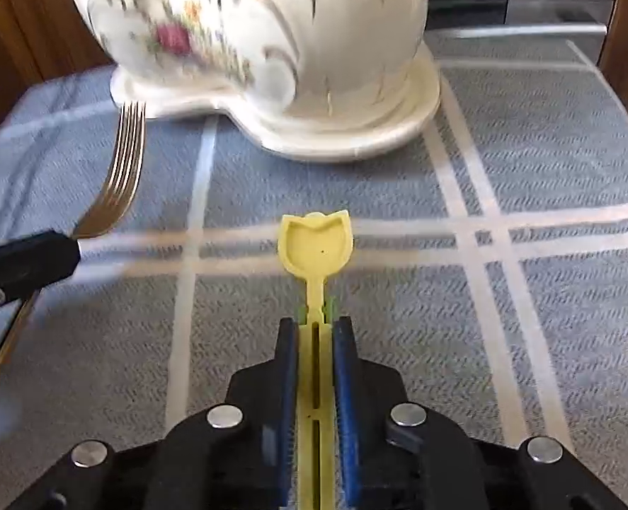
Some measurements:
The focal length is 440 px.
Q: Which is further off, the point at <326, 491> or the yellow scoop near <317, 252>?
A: The yellow scoop near <317, 252> is further away.
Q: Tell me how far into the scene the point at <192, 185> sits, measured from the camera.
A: I'd say 200 millimeters.
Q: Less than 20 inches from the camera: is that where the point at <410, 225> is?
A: yep
